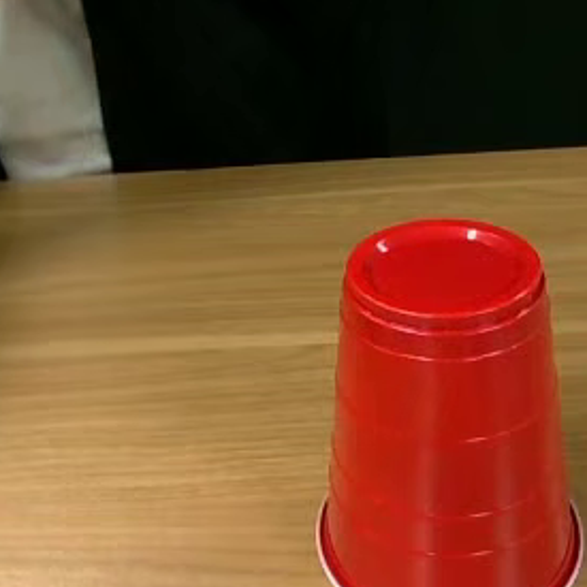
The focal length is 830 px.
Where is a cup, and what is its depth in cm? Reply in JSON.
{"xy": [447, 528], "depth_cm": 25.8}
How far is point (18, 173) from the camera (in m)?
0.67
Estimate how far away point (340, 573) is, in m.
0.29
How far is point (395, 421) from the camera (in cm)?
25.3
